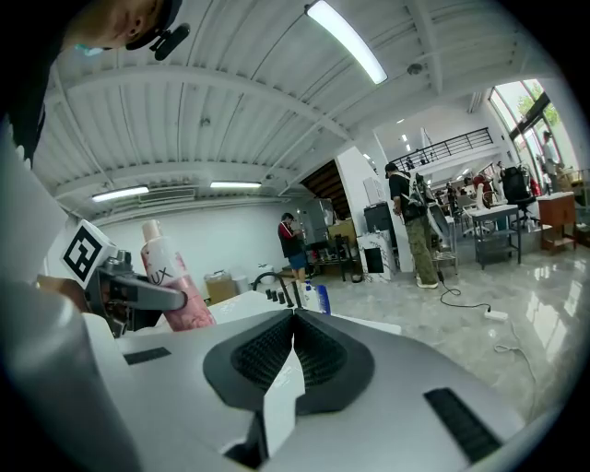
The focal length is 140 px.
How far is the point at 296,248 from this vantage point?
2.653 metres

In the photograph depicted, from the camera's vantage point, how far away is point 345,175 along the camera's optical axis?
9.639 feet

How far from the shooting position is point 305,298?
75.5 cm

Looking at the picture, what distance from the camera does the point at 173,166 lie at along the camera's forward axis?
6.025 feet

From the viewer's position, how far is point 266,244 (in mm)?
4486

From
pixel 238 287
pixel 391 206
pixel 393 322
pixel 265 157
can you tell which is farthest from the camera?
pixel 238 287

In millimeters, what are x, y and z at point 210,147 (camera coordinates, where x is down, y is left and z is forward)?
(-1534, 1464, 1919)

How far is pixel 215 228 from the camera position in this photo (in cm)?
358.1

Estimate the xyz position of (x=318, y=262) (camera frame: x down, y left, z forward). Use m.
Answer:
(0.609, -0.527, 3.235)

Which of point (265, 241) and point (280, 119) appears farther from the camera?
point (265, 241)

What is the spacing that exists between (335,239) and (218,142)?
106.95 inches

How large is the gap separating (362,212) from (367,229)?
1.352ft

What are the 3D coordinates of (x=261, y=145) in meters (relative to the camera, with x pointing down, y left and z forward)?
(-1.722, 0.656, 2.305)

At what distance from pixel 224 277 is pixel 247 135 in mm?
2921

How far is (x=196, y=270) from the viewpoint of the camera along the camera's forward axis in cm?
310.1

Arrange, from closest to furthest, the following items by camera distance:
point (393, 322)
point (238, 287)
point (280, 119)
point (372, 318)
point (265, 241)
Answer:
point (393, 322)
point (372, 318)
point (280, 119)
point (238, 287)
point (265, 241)

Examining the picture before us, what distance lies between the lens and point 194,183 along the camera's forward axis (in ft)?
8.907

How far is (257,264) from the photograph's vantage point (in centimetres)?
418.5

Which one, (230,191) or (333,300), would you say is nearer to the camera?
(333,300)

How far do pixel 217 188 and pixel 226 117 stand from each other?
2.271 meters

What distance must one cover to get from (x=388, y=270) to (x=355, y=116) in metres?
2.757

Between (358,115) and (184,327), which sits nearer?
(184,327)

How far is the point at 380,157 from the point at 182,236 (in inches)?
188.89
